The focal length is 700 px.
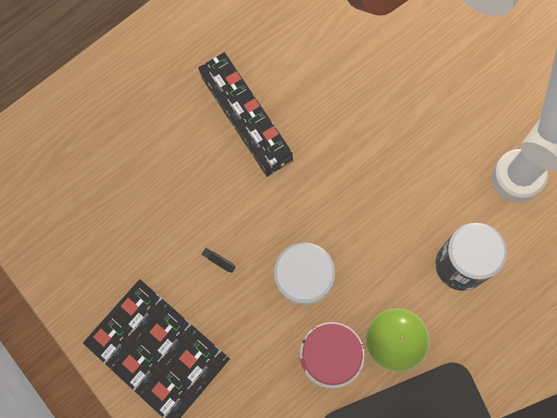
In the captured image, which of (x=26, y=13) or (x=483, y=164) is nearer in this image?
(x=483, y=164)

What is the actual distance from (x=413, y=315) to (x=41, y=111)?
2.119ft

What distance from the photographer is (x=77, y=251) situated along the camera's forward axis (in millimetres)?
1038

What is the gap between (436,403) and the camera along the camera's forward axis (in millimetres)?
948

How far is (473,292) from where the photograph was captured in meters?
0.993

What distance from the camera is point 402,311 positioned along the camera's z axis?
935mm

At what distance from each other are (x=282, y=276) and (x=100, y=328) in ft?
0.885

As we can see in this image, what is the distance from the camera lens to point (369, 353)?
3.090 ft

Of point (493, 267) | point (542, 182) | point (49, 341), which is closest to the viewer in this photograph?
point (493, 267)

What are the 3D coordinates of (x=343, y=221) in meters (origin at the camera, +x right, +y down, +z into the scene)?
(0.095, 0.019, 1.029)

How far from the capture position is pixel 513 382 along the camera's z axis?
95.9 cm

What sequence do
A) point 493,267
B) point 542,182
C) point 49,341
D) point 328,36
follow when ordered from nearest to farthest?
point 493,267 → point 542,182 → point 328,36 → point 49,341

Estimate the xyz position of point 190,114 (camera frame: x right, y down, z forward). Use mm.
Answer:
(-136, -146, 1085)

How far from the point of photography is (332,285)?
993 millimetres

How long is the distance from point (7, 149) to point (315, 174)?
0.478m

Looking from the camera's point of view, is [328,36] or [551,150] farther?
[328,36]

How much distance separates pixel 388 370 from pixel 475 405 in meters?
0.123

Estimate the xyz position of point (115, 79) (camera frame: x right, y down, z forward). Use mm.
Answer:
(-257, -205, 1107)

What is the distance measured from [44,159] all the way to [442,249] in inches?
23.97

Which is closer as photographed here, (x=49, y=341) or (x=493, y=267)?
(x=493, y=267)

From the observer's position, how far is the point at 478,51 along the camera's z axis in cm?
108.7

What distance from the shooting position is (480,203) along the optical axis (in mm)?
1026

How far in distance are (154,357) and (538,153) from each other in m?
0.578
